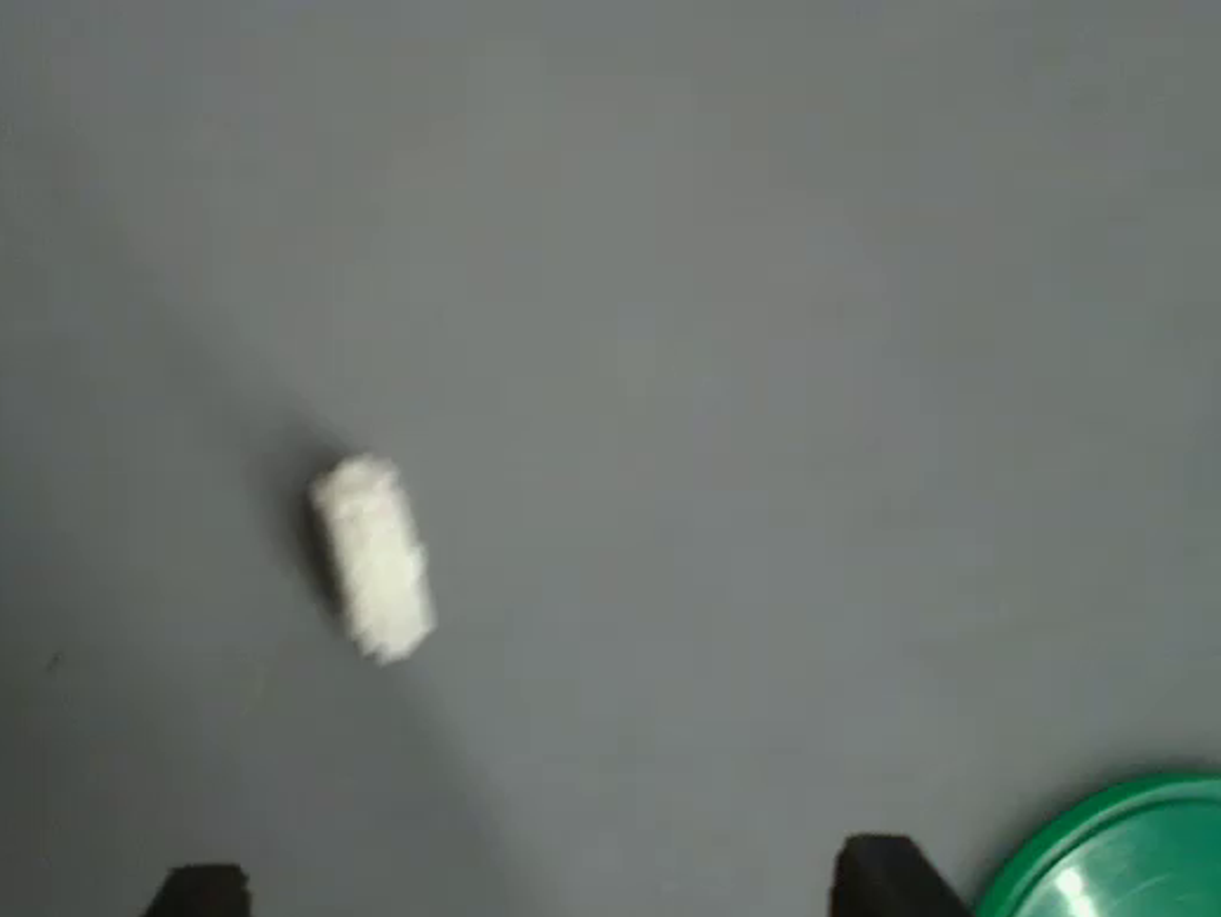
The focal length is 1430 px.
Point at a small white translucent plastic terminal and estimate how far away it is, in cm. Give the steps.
Location: (359, 496)
Opposite edges: (350, 457), (403, 655)
Apparent size = sqrt((403 - 350)^2 + (655 - 457)^2) = 205 px
Real size: about 3.1 cm
Distance from the camera = focal length * real size / apparent size = 1430 * 3.1 / 205 = 21.6 cm
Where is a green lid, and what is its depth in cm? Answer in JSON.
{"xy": [1104, 906], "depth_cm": 27.1}
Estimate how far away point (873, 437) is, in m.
0.245
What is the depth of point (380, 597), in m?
0.215
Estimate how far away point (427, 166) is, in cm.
22.3
